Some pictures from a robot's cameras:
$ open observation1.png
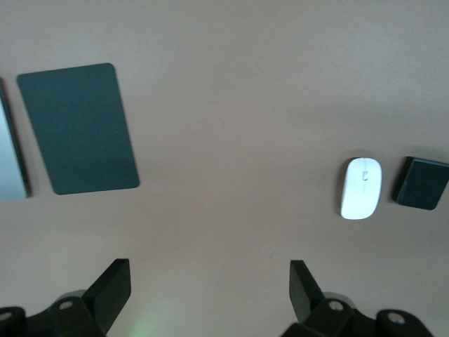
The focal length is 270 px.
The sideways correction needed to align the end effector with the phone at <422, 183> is 13.3 inches to the right.
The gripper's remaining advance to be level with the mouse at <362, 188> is 11.1 inches.
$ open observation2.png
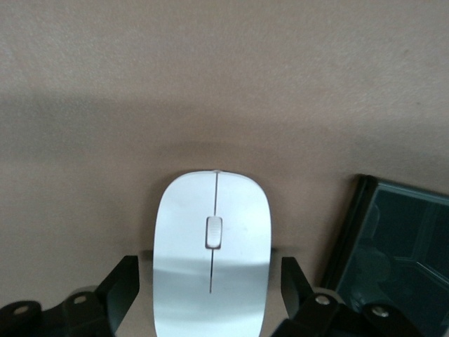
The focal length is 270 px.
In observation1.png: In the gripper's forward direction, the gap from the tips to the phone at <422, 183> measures 11.5 inches.
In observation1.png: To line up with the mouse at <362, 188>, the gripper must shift right.
